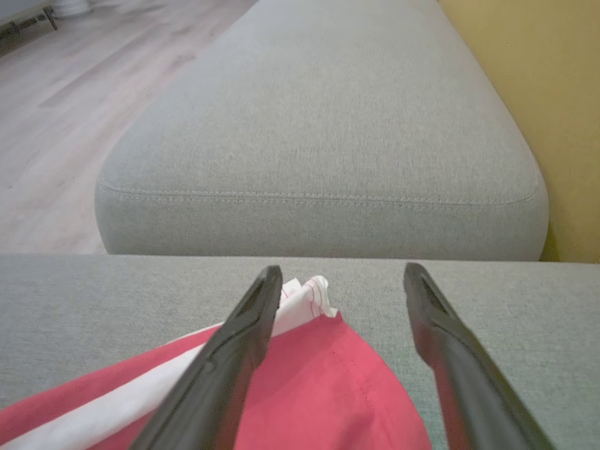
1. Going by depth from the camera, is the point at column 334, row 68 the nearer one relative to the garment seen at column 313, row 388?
no
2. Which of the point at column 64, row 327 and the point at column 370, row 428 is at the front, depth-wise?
The point at column 370, row 428, it seems.
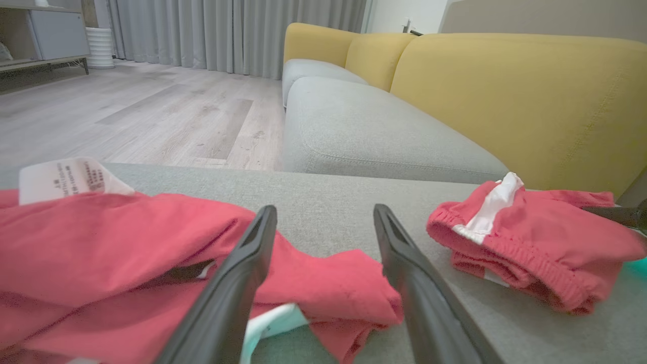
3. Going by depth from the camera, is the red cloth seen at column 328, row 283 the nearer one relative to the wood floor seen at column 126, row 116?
yes
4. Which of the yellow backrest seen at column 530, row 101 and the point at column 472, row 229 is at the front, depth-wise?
The point at column 472, row 229, it seems.
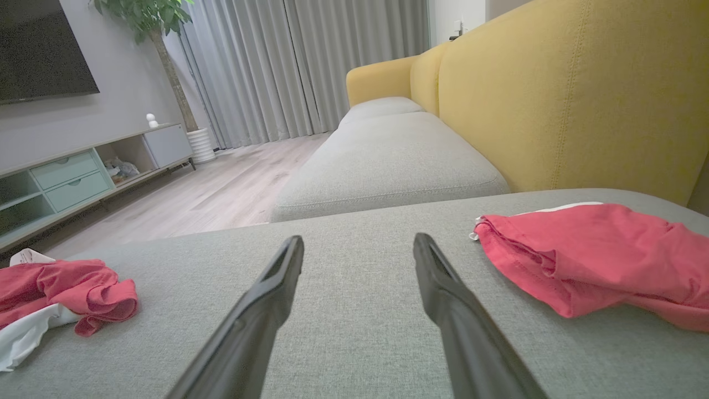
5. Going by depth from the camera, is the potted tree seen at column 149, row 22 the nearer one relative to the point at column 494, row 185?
no
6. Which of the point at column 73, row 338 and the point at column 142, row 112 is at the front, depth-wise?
The point at column 73, row 338, it seems.
